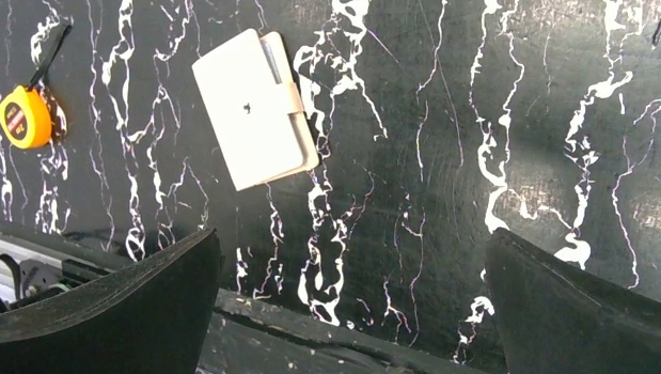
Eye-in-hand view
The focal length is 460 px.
Q: How far is the surface at (119, 157) from where the picture was taken (inches)? A rough figure will do. Reply in plain English.
A: The depth is 18 inches.
Q: How much distance separates the camera from the surface at (25, 118) (inches)? A rough figure will do. Reply in plain English.
A: Depth: 19 inches.
Q: For the surface at (622, 235) and the surface at (273, 34), whose distance to the camera is larger? Reply in plain English.
A: I think the surface at (273, 34).
Q: Report the point-to-point distance between the surface at (555, 108) and the surface at (119, 157). Report lengths in inches. A rough figure will do. Reply in plain English.
A: It's about 15 inches.
Q: How far is the surface at (555, 108) from me, looking through this camera (inches)? A rough figure will do. Reply in plain English.
A: Its depth is about 10 inches.
Q: Could you work out the distance between the surface at (622, 235) and the surface at (273, 34) (inches)? A rough figure will do. Reply in plain English.
A: Best guess: 11 inches.
Q: Give the depth of the surface at (280, 192) relative to the camera. Report lengths in inches. A rough figure will do. Reply in plain English.
A: The depth is 15 inches.
